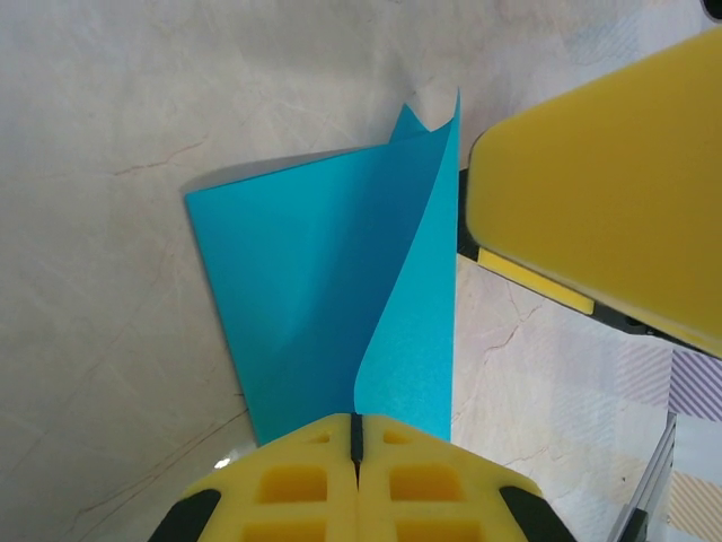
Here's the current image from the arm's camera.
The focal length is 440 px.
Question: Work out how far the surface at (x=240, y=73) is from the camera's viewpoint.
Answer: 3.4 in

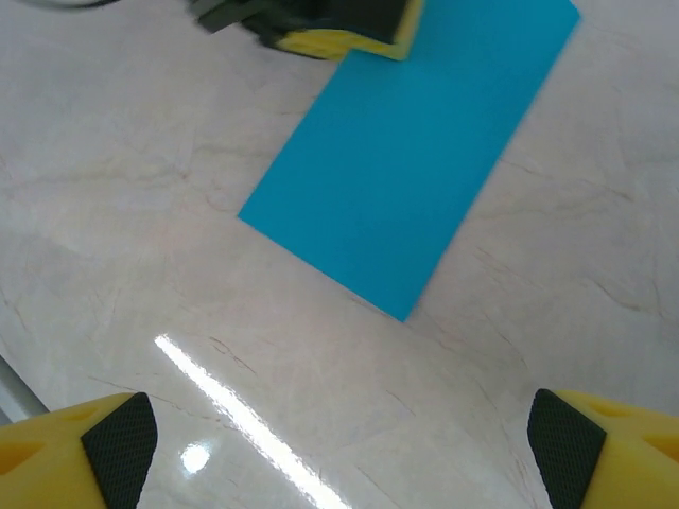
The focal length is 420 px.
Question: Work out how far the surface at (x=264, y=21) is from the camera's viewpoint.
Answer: 6.6 in

